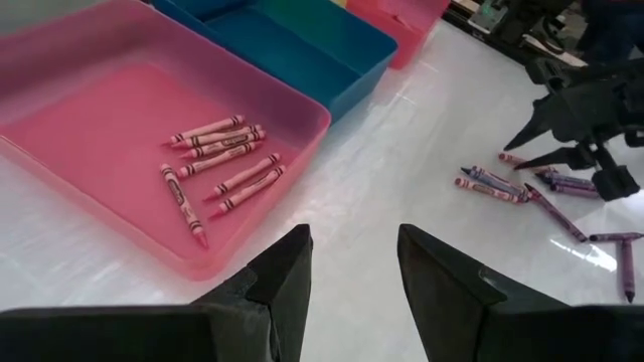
Q1. Is the point at (x=278, y=212) nearer than 46 cm to the camera or not? Return a boolean.
A1. True

Q2. How far back from the lens is the point at (x=337, y=102)? I need it in cm. No need to be exact. Tell me briefly.
A2. 34 cm, roughly.

Q3. Tell me the distance from the viewpoint to the point at (x=465, y=208). I need it in cm. No need to be exact. Tell me briefly.
A3. Roughly 37 cm from the viewpoint.

Q4. What's nearer the camera in this picture, the point at (x=324, y=308) or the point at (x=620, y=238)? Answer in a sentence.
A4. Pretty sure it's the point at (x=324, y=308).

Q5. Are the camera and the point at (x=78, y=232) more than 20 cm apart? Return a boolean.
A5. True

Q6. Depth reading at the point at (x=536, y=14)? I need it in cm. No need to be exact. Tell me briefly.
A6. Estimated at 59 cm.

